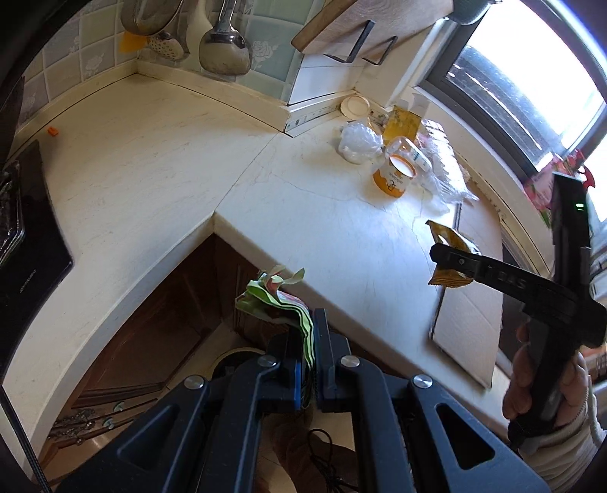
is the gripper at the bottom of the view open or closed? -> closed on something
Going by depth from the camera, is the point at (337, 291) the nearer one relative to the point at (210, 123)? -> yes
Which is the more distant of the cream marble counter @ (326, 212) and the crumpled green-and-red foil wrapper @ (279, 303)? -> cream marble counter
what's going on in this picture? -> a black gripper holds a crumpled wrapper in front of a cream kitchen counter, while a hand on the right works another black gripper holding a golden wrapper.
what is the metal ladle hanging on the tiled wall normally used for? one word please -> serving
